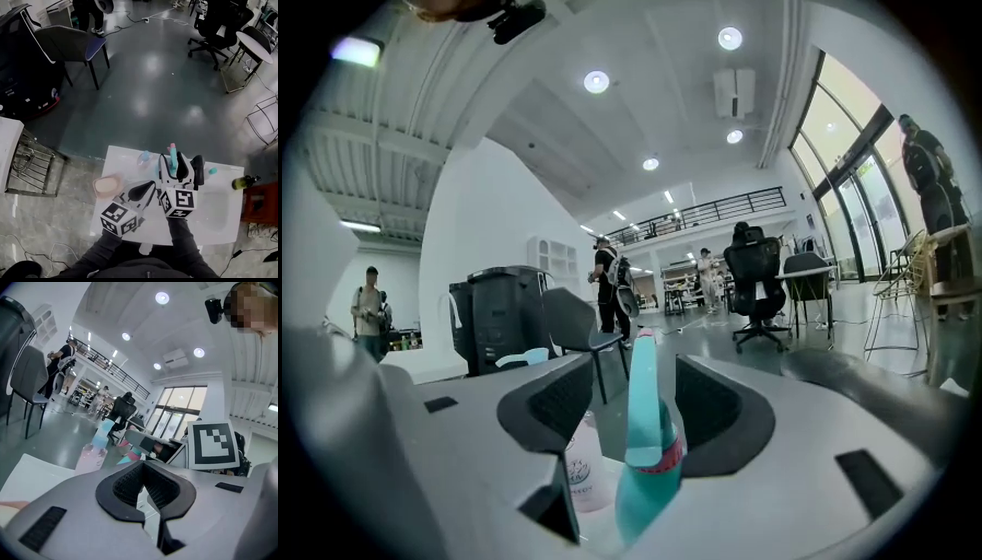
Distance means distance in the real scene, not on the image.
Q: Between the point at <765, 228> and the point at <711, 158>, how far is it?
A: approx. 3.21 meters
Q: Which has more distance from the camera: the point at <587, 200> or the point at <765, 228>?
A: the point at <587, 200>
Q: farther from camera: the point at <489, 205> or the point at <697, 253>?
A: the point at <697, 253>
Q: Is the gap between the camera and the point at <711, 158> smaller than 3.8 meters? Write 1 for yes and 0 for no.
A: 0
Q: Judging from the image, how far is the point at <601, 143> from the point at <634, 218>?
A: approx. 3.43 meters
Q: From the camera, how far is the point at <634, 218>?
A: approx. 7.33 meters
